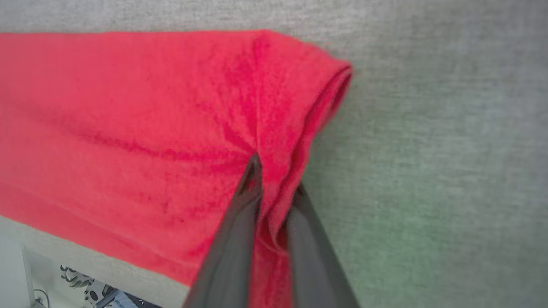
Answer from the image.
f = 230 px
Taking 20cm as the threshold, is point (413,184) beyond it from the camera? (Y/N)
N
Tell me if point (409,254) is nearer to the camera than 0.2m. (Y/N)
Y
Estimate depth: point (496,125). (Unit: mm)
around 75mm
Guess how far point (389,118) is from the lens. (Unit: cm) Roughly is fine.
around 8cm
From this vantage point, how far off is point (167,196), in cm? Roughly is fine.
around 12cm
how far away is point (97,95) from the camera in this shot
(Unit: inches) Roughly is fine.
around 4in
